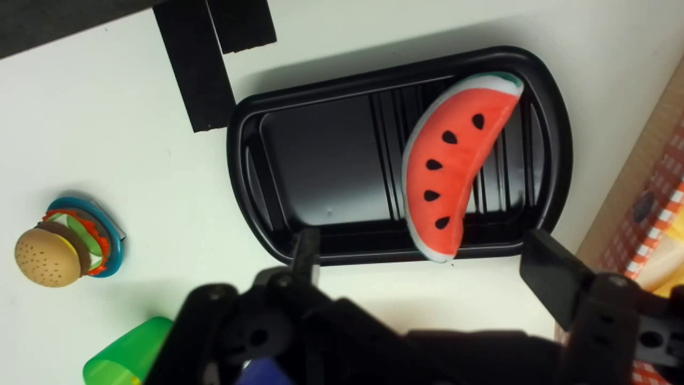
[request] Not the length, the width: how wide is the watermelon plushy (millimeters)? Format: JSON
[reply] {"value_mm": 53}
[request] How big is the watermelon plushy along its longest side (millimeters)? Format: JSON
[reply] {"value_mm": 126}
[request] What is the true 3D distance from the toy burger near (59, 246) to the black tray near (320, 166) (millimeters)? Format: JSON
[reply] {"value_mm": 271}
